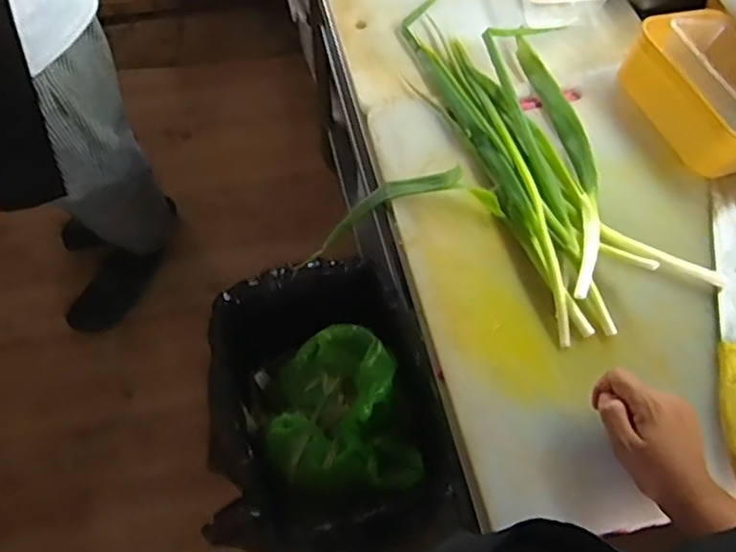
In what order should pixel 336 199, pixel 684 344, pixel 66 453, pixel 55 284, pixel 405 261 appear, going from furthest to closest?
pixel 336 199 → pixel 55 284 → pixel 66 453 → pixel 405 261 → pixel 684 344

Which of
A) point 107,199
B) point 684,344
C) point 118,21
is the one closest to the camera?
point 684,344

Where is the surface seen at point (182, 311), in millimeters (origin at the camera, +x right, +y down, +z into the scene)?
(-466, 90, 1613)

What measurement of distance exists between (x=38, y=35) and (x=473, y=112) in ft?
2.05

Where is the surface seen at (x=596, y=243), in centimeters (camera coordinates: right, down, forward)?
(23.5, -3.4, 67.0)

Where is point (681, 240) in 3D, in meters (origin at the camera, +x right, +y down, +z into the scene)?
(0.335, -0.038, 0.697)

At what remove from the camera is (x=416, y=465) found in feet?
3.15

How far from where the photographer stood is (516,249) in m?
0.69

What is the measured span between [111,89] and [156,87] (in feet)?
3.33

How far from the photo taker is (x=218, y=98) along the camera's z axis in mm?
2129

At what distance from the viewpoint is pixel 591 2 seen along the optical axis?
0.87 metres

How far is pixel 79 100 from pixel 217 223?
69.4 cm

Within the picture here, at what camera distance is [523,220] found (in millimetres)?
689

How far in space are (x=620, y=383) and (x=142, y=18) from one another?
2221 millimetres

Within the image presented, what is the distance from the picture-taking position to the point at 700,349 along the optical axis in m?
0.62

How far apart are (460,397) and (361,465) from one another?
0.39 meters

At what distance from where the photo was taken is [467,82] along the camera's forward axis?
2.611 ft

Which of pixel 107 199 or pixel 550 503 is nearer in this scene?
pixel 550 503

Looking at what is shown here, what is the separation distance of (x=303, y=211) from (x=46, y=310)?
689 mm

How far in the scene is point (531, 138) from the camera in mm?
741

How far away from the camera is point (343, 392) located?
1028 mm

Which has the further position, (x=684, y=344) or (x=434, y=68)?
(x=434, y=68)

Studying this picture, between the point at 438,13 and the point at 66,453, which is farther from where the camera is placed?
the point at 66,453
